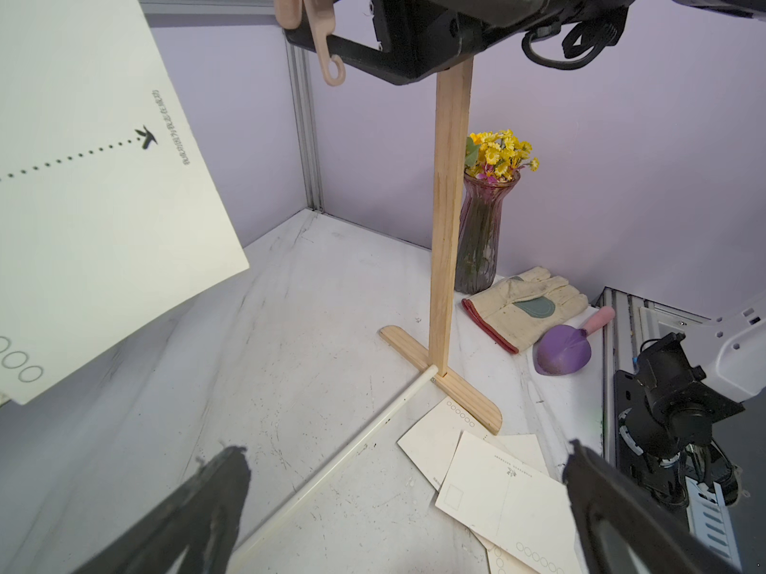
According to the wrist camera, the wooden post at column 453, row 82 sits relative to the claw's center line at 105 mm up.
The photo places the wooden post at column 453, row 82 at a depth of 257 mm.
